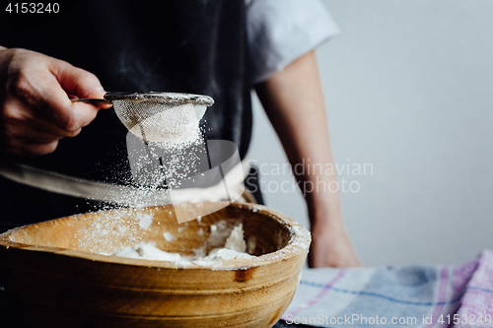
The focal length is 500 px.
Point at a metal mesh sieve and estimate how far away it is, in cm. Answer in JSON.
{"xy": [160, 113], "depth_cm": 38.5}
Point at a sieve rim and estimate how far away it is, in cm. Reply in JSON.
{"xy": [161, 98], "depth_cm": 36.5}
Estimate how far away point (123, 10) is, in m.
0.522
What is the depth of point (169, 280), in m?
0.283
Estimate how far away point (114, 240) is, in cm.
40.2
